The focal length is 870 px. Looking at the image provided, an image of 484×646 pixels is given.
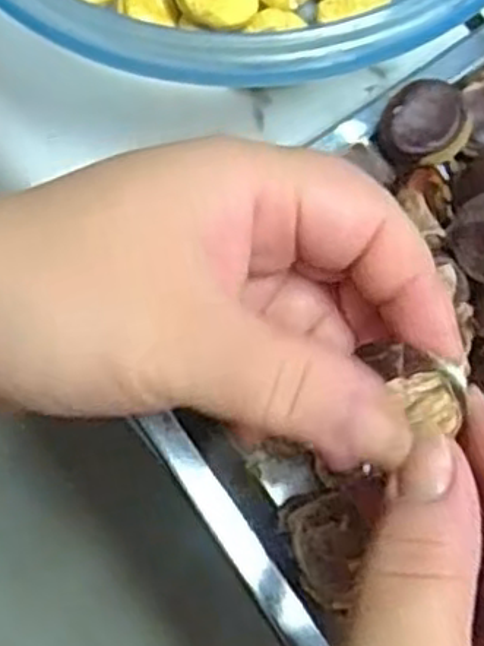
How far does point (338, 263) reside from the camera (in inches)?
8.61

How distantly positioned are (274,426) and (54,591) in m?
0.590

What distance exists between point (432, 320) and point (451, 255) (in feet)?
0.280

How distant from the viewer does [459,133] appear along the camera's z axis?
286mm

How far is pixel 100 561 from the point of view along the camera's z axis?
0.736 metres

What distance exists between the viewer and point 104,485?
0.738 metres

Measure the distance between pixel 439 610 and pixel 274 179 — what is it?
0.097 meters

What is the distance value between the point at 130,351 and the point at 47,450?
0.569m

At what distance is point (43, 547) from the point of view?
736mm

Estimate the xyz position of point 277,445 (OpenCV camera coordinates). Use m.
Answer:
(0.011, 0.038, 0.295)

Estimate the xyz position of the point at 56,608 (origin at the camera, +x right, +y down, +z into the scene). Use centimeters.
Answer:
(-15.1, 22.6, 73.2)

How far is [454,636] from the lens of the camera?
0.619ft

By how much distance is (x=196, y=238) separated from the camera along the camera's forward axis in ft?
0.651

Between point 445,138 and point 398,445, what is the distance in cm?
12.8

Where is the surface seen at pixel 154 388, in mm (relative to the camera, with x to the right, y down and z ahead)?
(-20, 14, 198)

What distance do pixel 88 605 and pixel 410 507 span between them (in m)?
0.586

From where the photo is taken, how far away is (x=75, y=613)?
73.2 centimetres

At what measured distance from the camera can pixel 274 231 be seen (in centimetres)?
21.1
